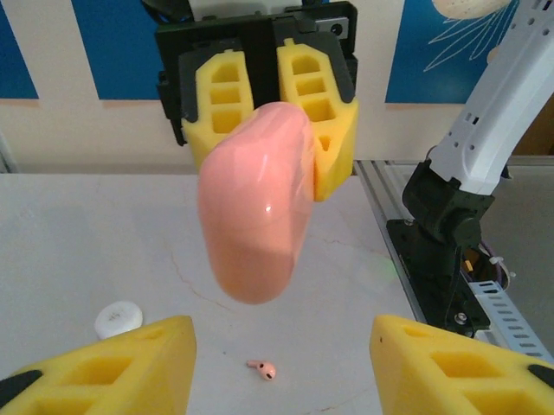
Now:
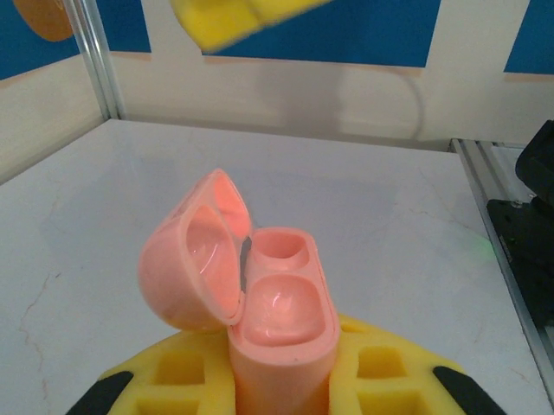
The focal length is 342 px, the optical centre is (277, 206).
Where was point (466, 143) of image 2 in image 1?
[364, 165]
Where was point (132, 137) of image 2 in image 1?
[28, 194]
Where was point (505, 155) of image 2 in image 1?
[395, 172]
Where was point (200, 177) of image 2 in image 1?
[115, 234]
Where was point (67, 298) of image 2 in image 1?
out of view
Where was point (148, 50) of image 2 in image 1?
[35, 96]
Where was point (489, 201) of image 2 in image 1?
[388, 222]
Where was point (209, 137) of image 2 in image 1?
[119, 185]
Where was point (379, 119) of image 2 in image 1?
hidden
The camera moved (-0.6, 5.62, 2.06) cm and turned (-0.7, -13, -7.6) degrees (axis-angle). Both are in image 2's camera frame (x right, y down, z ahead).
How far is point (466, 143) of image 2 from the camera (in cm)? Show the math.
Match in image 1: (364, 165)
Lens distortion: small
Corrected for the turn = (364, 165) rotated by (0.7, 13, 7.6) degrees = (459, 175)
Disparity in y = 175 - 143 = 32 px
Pixels from centre = 175 - 206 = -31 px
Depth = (focal length * move down - pixels from centre * move ahead) / disparity = (342 * 5.62 - (-31) * 2.06) / 32 = (1922.04 - (-63.86)) / 32 = 1985.9 / 32 = 62.1 cm
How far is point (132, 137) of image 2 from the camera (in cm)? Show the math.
Match in image 1: (28, 194)
Lens distortion: small
Corrected for the turn = (28, 194) rotated by (0.7, 13, 7.6) degrees = (134, 167)
Disparity in y = 167 - 137 = 30 px
Pixels from centre = 167 - 206 = -39 px
Depth = (focal length * move down - pixels from centre * move ahead) / disparity = (342 * 5.62 - (-39) * 2.06) / 30 = (1922.04 - (-80.34)) / 30 = 2002.38 / 30 = 66.7 cm
